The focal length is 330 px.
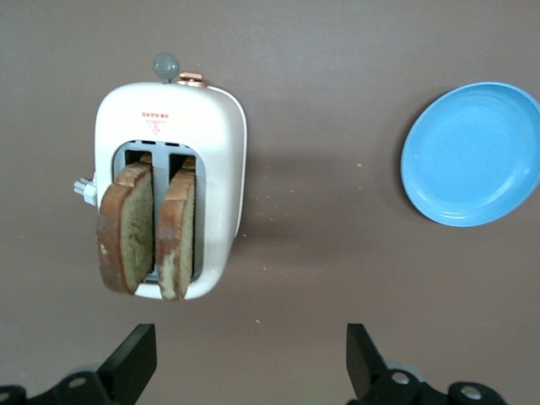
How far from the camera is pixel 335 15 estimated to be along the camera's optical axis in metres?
0.413

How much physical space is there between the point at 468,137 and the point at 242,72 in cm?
32.4

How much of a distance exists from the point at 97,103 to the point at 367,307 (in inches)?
20.18

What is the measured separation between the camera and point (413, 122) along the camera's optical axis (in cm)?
45.2

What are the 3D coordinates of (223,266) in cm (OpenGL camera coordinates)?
(-5.5, -6.6, -35.9)

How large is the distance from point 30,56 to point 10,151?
0.135 metres

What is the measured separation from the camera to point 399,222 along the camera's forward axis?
49.7cm

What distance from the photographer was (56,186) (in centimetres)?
47.7

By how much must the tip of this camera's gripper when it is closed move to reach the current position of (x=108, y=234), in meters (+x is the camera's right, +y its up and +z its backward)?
(-0.118, 0.040, -0.089)

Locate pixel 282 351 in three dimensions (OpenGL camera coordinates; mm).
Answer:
(16, -254, -569)

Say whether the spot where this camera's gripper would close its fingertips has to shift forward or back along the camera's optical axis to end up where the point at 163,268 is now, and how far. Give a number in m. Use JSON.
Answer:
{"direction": "forward", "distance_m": 0.095}

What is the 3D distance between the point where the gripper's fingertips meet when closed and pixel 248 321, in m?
0.409

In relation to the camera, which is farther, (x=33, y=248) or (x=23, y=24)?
(x=33, y=248)

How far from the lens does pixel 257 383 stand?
23.31 inches

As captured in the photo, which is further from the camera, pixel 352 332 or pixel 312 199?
pixel 312 199

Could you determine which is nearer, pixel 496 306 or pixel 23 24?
pixel 23 24

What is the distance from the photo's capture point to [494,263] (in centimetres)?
51.8

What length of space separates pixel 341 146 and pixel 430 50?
0.548 feet

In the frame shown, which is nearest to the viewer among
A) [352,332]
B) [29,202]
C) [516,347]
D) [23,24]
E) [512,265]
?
[352,332]

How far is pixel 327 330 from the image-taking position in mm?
556

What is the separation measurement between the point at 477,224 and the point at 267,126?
338mm

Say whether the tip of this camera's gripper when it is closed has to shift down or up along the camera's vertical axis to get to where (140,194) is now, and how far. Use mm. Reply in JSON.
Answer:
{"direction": "up", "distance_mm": 73}

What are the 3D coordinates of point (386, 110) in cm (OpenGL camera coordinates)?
(15.6, 13.2, -44.7)

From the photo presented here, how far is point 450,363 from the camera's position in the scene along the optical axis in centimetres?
57.8

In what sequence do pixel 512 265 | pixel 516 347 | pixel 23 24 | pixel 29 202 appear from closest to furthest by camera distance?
pixel 23 24 → pixel 29 202 → pixel 512 265 → pixel 516 347

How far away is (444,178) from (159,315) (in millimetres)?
496

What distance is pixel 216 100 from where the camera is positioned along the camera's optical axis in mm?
324
